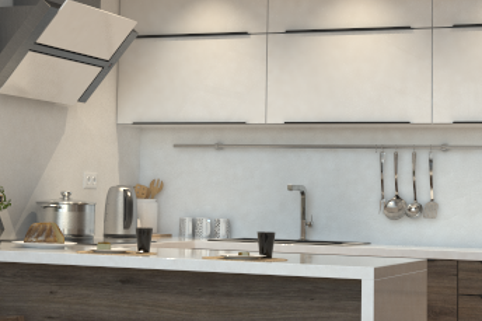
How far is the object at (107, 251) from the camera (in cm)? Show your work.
Edges: (80, 250), (133, 251)
Actual size ≈ 19.4 cm
Apparent size = sqrt((133 - 80)^2 + (251 - 250)^2) = 53 px
Focal length ≈ 1240 px
Depth = focal length * actual size / apparent size = 1240 * 19.4 / 53 = 453.9 cm
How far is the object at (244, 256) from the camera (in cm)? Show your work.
Edges: (217, 255), (272, 258)
Actual size ≈ 19.3 cm
Apparent size = sqrt((272 - 217)^2 + (258 - 255)^2) = 55 px
Depth = focal length * actual size / apparent size = 1240 * 19.3 / 55 = 435.1 cm
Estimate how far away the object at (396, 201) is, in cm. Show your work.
Edges: (413, 149), (413, 217)
Actual size ≈ 34.7 cm
Apparent size = 217 - 149 = 68 px
Depth = focal length * actual size / apparent size = 1240 * 34.7 / 68 = 632.8 cm
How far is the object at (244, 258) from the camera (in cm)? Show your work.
Edges: (205, 255), (286, 259)
Actual size ≈ 28.6 cm
Apparent size = sqrt((286 - 205)^2 + (259 - 255)^2) = 81 px
Depth = focal length * actual size / apparent size = 1240 * 28.6 / 81 = 437.8 cm
